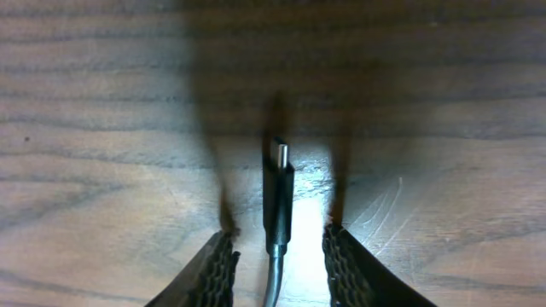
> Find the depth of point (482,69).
62mm.
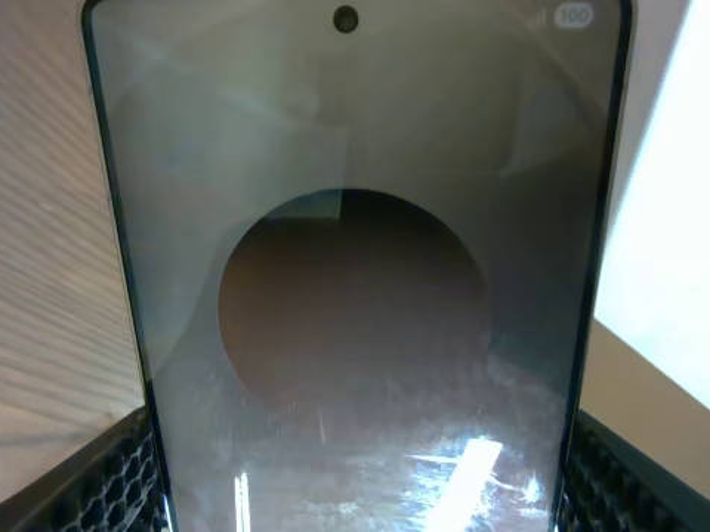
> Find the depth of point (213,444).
94mm.
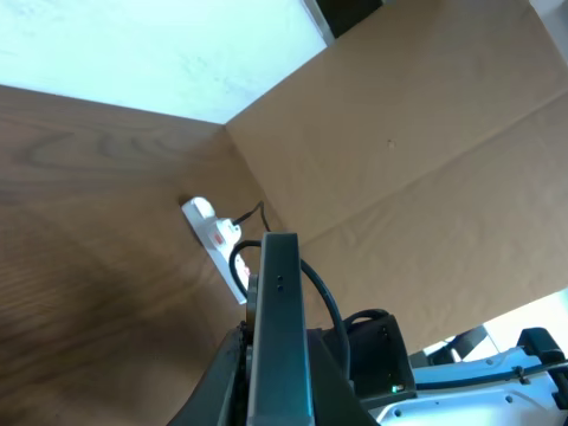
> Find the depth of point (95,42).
510mm.
